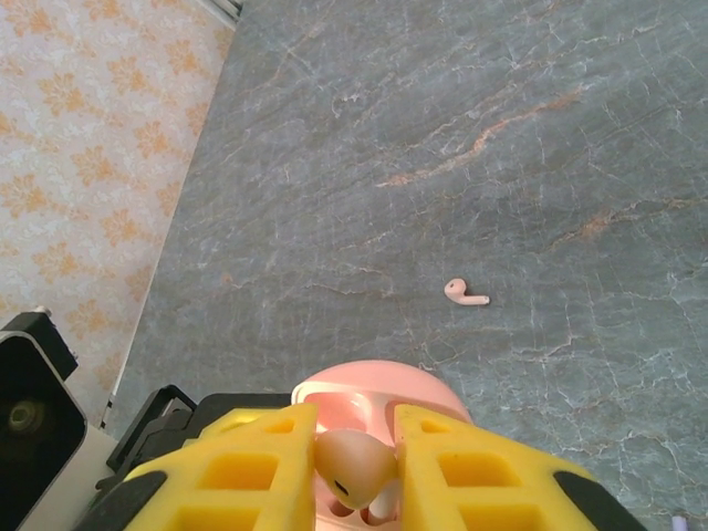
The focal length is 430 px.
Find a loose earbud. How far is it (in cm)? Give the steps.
Pixel: (456, 290)
Edges: (446, 283), (479, 304)
Apparent size = √((479 - 446)² + (304 - 283)²) = 39 px
Physical size ≈ 2.7 cm
Depth = focal length · physical size / apparent size = 430 · 2.7 / 39 = 29.8 cm
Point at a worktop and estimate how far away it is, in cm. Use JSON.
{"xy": [443, 133], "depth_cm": 36.8}
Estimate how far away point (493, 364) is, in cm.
29.0
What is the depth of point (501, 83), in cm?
34.6
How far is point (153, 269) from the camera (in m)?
0.687
